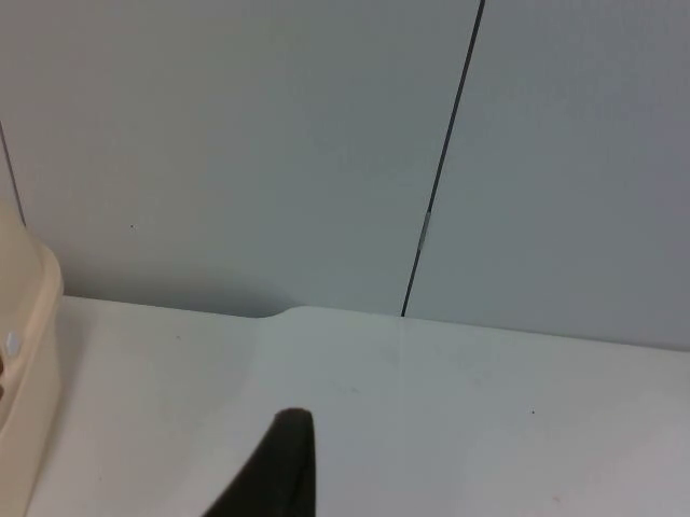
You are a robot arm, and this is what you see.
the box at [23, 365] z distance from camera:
46.1 centimetres
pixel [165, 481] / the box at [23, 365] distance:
15.9 centimetres
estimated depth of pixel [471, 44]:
50.2 centimetres
